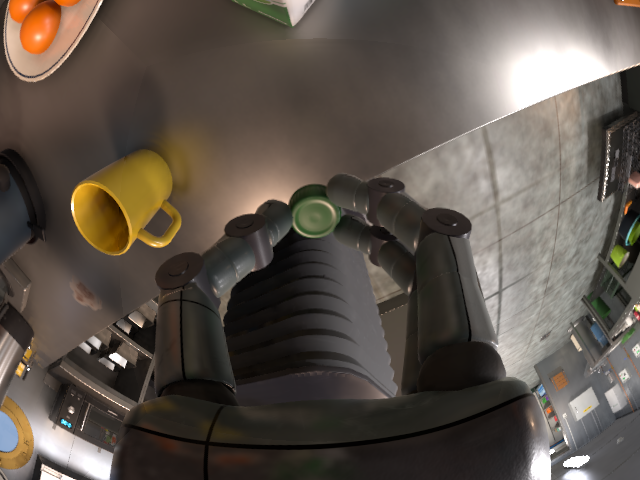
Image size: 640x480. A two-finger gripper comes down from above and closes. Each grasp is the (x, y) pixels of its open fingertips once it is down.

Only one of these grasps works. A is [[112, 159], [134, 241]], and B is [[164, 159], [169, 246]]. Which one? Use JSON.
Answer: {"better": "A", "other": "off_balance"}

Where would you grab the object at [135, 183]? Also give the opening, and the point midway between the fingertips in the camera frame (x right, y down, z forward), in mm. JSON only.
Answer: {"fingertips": [[115, 159], [134, 242]], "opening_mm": 90, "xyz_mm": [-185, -34, 191]}

